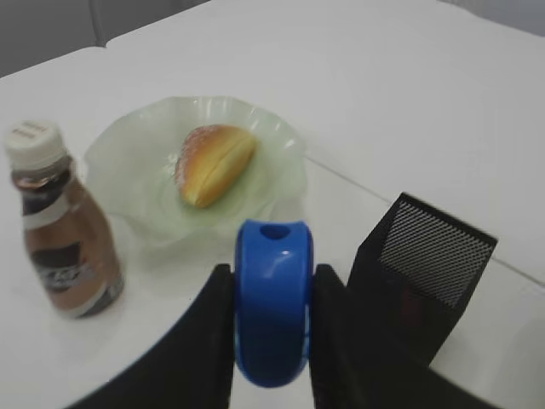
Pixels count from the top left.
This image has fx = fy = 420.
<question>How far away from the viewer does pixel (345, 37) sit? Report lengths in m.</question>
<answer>0.755</answer>
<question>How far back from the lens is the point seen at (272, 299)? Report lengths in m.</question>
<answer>0.102</answer>
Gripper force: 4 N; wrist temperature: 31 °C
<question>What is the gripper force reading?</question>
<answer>The gripper force reading is 4 N.</answer>
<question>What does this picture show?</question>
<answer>A gripper holds a blue object above a white table, with a brown bottle, a bread roll in a pale green bowl and a black mesh container nearby.</answer>
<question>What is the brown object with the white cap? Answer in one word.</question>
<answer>Bottle</answer>
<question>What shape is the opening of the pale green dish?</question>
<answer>Round</answer>
